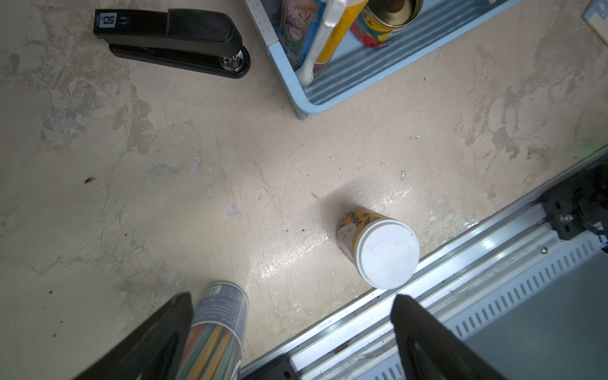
### Estimate how far from the lens pixel x=538, y=368 is.
(1) 313 mm (2) 200 mm (3) 488 mm (4) 762 mm
(1)

### Less than 440 mm between the lens and pixel x=335, y=299?
(1) Yes (2) No
(1)

### Camera distance of pixel x=378, y=191?
(1) 279 mm (2) 1261 mm (3) 593 mm (4) 2683 mm
(1)

### I want to know how far pixel x=184, y=187 is from the camera.
(1) 602 mm (2) 393 mm (3) 256 mm
(3)

### Range to pixel x=497, y=188?
(1) 644 mm (2) 1399 mm (3) 296 mm (4) 136 mm
(3)

### please estimate depth for pixel x=432, y=284
(1) 294 mm (2) 626 mm
(1)

### does pixel x=453, y=205 exceed 500 mm in distance from the camera
(1) Yes (2) No
(2)

